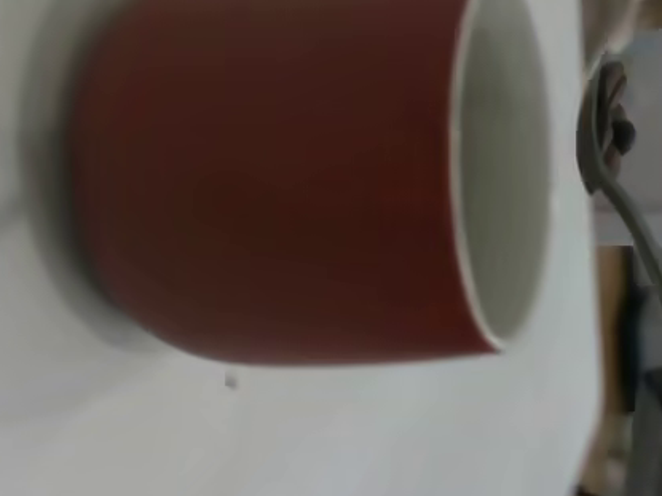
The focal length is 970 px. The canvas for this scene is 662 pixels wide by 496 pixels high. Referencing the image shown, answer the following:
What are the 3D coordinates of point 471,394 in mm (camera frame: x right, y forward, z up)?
(72, 500, -75)

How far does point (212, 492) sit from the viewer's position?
28.0cm

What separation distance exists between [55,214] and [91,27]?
1.74 inches

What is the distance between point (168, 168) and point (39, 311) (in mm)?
46

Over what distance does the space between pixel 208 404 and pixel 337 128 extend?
0.392ft

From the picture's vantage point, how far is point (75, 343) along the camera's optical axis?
0.742 feet

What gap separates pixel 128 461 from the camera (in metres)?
0.245

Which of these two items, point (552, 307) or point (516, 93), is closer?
point (516, 93)

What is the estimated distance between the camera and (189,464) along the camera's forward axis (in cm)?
26.9

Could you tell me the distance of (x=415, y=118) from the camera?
0.178 metres

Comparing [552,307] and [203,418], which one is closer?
[203,418]

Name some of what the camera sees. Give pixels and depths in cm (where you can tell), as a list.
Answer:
- red cup [289,160]: 18.7 cm
- spoon [627,208]

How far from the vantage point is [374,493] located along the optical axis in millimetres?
385

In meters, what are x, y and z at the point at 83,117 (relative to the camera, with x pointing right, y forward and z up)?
(-0.053, 0.212, 0.028)

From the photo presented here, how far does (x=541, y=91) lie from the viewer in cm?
24.3

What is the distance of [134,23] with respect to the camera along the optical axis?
0.680ft

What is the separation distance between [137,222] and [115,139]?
0.018 m

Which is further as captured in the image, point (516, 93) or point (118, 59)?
point (516, 93)
